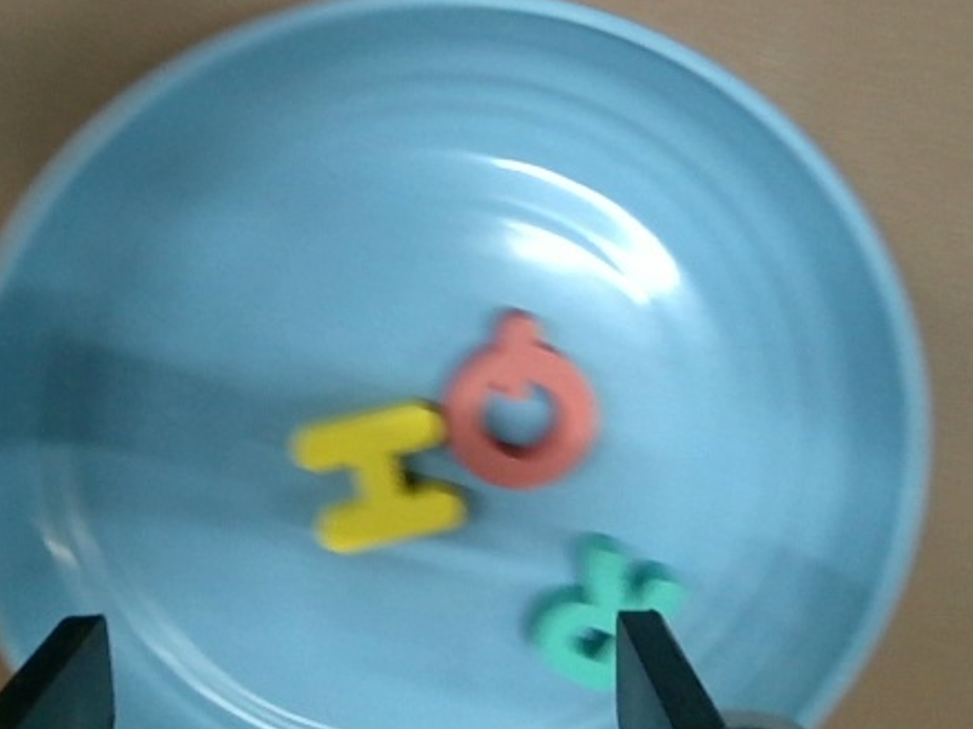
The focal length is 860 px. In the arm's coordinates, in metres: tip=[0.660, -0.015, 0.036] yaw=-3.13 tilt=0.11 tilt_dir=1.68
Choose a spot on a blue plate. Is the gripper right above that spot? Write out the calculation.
Blue plate: pixel (287, 235)
Going straight down, the gripper lands at: (370, 547)
Gap right in the image ≈ -0.016 m
Gap up in the image ≈ 0.069 m
Image right, in the arm's axes = (cos(yaw), sin(yaw)) = (cos(-3.13), sin(-3.13)) = (-1.000, -0.012)
Image up, in the arm's axes = (-sin(yaw), cos(yaw)) = (0.012, -1.000)
Move = gap right × image right + gap up × image up = -0.016 × (-1.000, -0.012) + 0.069 × (0.012, -1.000) = (0.017, -0.069) m
Goal = tip + move = (0.660, -0.015) + (0.017, -0.069) = (0.677, -0.084) m
Length of the move = √(0.017² + (-0.069)²) = 0.071 m
Lined up (within 0.02 m)? 0.071 ≥ 0.02, so no
